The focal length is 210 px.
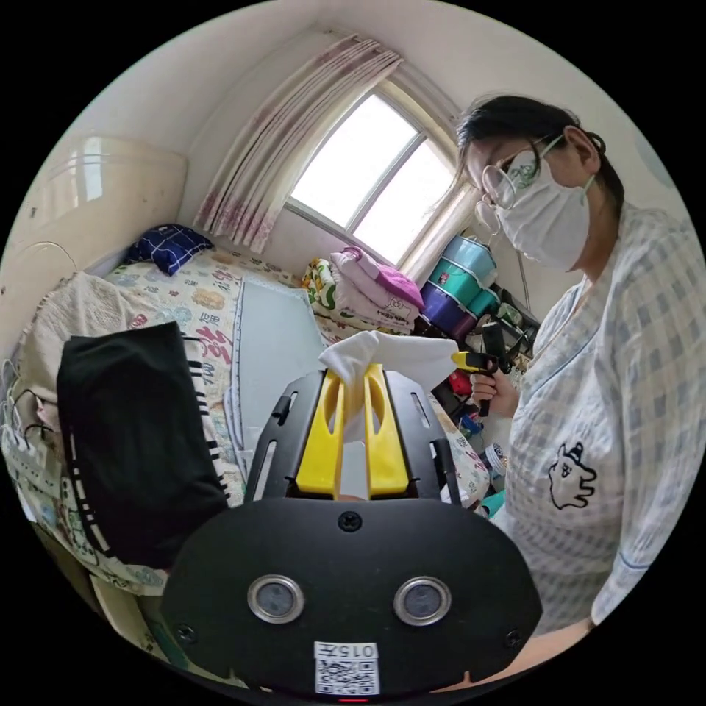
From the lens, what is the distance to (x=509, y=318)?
2.07m

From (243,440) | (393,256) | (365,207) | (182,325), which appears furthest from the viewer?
(393,256)

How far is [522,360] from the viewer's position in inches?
84.27

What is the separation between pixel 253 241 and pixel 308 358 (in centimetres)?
128.4

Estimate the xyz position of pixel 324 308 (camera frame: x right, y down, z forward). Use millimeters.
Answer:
(-237, -410, 1588)

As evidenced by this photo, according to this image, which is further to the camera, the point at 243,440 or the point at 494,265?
the point at 494,265

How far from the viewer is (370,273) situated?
1.48 meters

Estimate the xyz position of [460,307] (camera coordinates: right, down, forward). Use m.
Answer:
(1.268, -0.640, 2.237)

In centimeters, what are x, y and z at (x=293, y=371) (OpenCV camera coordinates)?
(-28.4, 5.1, 92.5)

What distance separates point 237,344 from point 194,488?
73.4 cm

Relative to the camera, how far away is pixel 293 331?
3.893 ft

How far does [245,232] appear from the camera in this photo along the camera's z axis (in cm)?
144.2

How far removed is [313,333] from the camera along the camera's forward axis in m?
1.30

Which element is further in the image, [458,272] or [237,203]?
[458,272]

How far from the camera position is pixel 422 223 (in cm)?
228.4

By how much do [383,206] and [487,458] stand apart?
10.252 ft

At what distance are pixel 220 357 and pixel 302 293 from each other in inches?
43.49

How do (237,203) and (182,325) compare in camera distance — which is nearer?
(182,325)

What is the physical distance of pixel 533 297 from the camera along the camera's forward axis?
7.402ft

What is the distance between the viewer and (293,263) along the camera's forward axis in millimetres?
1911

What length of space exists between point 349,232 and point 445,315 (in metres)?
1.47

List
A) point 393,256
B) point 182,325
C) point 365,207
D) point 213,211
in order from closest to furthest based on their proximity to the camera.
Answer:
point 182,325 → point 213,211 → point 365,207 → point 393,256

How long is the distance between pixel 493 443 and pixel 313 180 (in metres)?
3.48
